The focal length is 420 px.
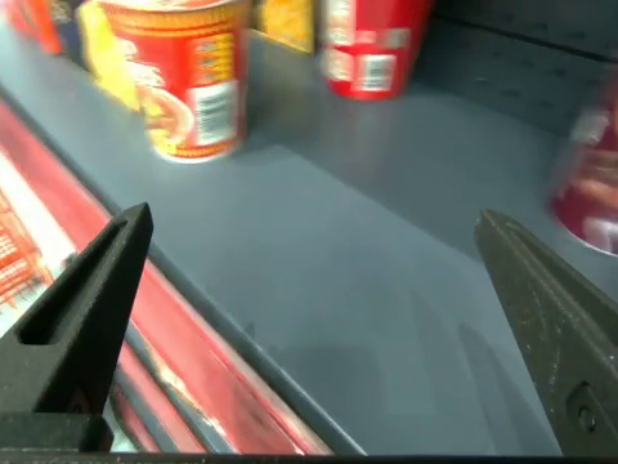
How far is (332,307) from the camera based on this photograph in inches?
7.40

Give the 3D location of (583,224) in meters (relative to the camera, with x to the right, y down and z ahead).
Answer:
(0.135, -0.004, 0.214)

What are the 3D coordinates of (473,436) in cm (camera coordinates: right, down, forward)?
(5.8, 7.2, 15.2)

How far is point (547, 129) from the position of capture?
0.292m

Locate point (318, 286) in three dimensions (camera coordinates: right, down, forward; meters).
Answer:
(0.004, 0.025, 0.196)

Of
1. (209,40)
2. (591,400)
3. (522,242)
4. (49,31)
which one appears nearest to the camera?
(591,400)

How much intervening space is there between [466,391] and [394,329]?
3.5 centimetres

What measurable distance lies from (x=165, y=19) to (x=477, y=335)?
0.201m

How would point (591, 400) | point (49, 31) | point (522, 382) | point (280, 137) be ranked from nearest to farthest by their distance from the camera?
point (591, 400) → point (522, 382) → point (280, 137) → point (49, 31)

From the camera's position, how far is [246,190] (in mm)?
244

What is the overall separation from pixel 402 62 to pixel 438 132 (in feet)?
0.211

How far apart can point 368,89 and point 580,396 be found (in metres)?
0.282

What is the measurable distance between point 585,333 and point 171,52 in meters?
0.210

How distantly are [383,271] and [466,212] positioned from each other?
0.065 meters

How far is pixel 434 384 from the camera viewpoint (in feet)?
0.537

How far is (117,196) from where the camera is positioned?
0.798 feet

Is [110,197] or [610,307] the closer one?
[610,307]

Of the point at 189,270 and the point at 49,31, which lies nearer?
the point at 189,270

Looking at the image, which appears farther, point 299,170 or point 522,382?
point 299,170

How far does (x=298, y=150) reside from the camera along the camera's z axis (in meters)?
0.272

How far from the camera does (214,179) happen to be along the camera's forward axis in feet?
0.825

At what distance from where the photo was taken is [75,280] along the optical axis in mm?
86

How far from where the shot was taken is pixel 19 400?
61mm
